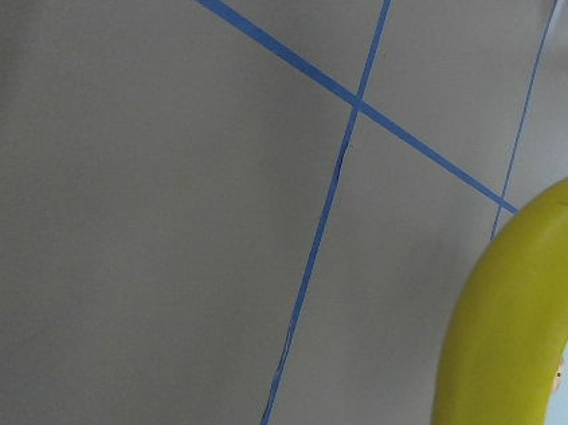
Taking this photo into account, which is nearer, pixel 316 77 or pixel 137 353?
pixel 137 353

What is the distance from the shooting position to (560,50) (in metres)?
0.932

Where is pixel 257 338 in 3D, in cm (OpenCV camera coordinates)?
(-2.1, 10.3, 52.3)

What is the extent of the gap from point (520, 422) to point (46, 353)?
0.921 feet

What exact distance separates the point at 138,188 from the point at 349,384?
0.346 metres

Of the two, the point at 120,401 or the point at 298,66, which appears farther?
the point at 298,66

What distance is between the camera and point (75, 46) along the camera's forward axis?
0.356 metres

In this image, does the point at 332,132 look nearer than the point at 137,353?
No

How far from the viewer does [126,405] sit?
43.5 cm

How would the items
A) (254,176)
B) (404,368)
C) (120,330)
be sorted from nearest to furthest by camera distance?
1. (120,330)
2. (254,176)
3. (404,368)

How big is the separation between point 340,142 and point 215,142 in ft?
0.486

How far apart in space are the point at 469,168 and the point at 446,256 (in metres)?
0.116

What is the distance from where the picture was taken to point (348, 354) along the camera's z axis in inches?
24.93

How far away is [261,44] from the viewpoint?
46.1 cm

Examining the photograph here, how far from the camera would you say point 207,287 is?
1.541 feet

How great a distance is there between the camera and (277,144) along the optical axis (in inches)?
19.47

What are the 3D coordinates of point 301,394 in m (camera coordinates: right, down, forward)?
(0.017, 0.168, 0.586)

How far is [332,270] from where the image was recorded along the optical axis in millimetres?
585

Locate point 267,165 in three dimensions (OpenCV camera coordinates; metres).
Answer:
(-0.012, -0.037, 0.492)

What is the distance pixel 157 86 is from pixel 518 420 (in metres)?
0.293

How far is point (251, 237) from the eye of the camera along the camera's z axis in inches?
19.49

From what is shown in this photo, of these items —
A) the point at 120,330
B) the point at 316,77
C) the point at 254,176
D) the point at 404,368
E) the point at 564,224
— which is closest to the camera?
the point at 564,224

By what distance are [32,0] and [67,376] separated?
219 mm
